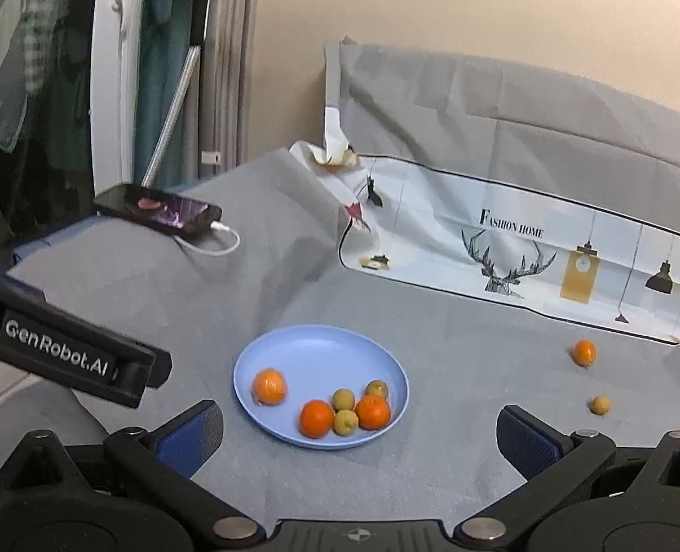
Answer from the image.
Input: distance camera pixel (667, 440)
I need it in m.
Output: 0.069 m
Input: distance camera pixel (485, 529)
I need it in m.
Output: 0.053 m
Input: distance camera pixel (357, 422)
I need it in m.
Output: 0.421 m
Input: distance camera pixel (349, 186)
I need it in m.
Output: 0.769 m
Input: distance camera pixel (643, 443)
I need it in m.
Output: 0.418 m
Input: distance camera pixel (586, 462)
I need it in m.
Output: 0.069 m
